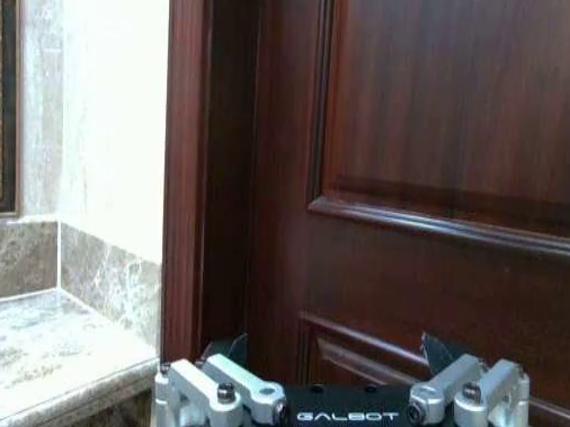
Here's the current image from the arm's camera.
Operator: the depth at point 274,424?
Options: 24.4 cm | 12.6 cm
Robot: 12.6 cm
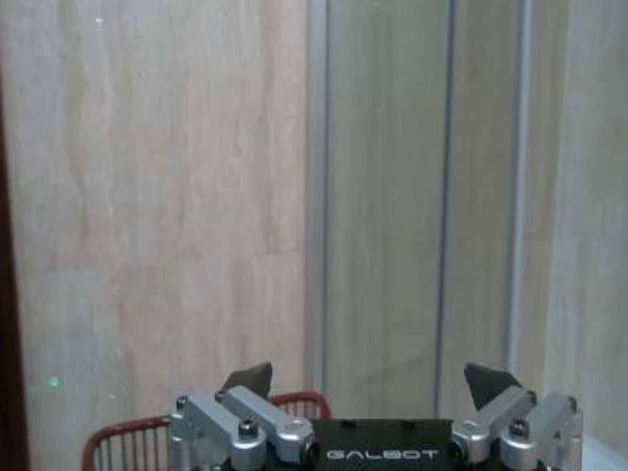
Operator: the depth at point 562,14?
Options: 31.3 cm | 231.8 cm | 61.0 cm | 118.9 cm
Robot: 118.9 cm
